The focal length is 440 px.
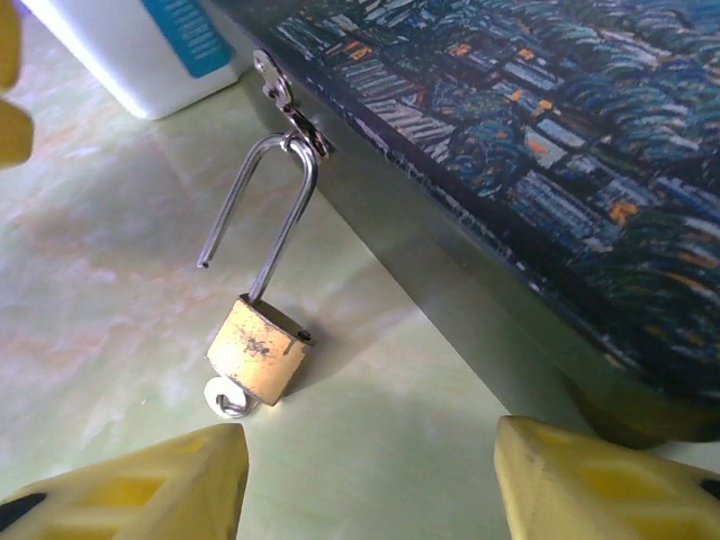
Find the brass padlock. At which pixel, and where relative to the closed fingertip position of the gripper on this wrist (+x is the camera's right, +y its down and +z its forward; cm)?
(260,349), offset (-3.5, -1.1, 4.8)

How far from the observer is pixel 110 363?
0.183m

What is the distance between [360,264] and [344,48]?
0.086 meters

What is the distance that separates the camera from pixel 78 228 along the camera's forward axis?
0.244m

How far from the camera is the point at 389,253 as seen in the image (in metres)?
0.146

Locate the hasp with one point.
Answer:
(295, 124)

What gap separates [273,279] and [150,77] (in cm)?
16.1

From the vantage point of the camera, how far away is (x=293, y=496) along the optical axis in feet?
0.439

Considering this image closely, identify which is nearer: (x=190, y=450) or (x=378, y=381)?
(x=190, y=450)

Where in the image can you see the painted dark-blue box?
(540, 146)

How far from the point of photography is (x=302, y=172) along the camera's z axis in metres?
0.215

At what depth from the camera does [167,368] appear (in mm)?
174

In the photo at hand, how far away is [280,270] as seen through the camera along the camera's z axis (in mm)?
185

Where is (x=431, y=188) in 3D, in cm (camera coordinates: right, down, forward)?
(1.2, -1.5, 7.9)

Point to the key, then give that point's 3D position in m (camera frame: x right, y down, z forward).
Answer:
[231,397], at (-0.047, 0.045, 0.155)

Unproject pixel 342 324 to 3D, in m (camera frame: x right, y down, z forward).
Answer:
(-0.008, 0.020, 0.163)

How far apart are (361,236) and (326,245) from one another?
17 millimetres

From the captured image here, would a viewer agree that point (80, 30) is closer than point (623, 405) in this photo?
No

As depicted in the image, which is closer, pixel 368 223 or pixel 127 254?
pixel 368 223

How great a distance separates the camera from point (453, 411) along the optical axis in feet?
0.442
